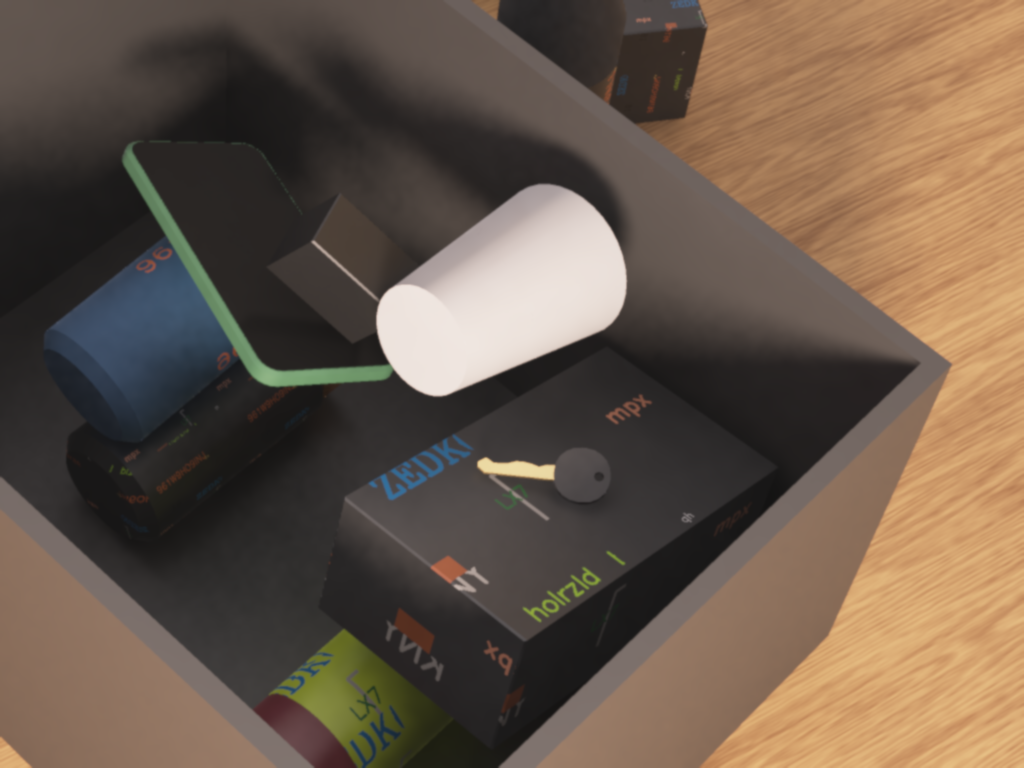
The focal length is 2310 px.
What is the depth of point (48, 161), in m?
1.060
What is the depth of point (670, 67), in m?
1.197
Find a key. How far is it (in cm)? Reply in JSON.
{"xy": [563, 474], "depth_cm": 93.4}
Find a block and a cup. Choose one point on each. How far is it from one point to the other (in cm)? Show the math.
Block: at (341, 265), depth ~ 91.0 cm
Cup: at (504, 292), depth ~ 89.4 cm
Gap across the image ~ 6.5 cm
Depth gap = 91.0 - 89.4 = 1.6 cm
Straight-line distance = sqrt(gap across the image**2 + depth gap**2) = sqrt(6.5**2 + 1.6**2) = 6.7 cm
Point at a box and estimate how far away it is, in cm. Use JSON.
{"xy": [534, 560], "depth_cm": 90.2}
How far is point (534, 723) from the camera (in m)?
1.022
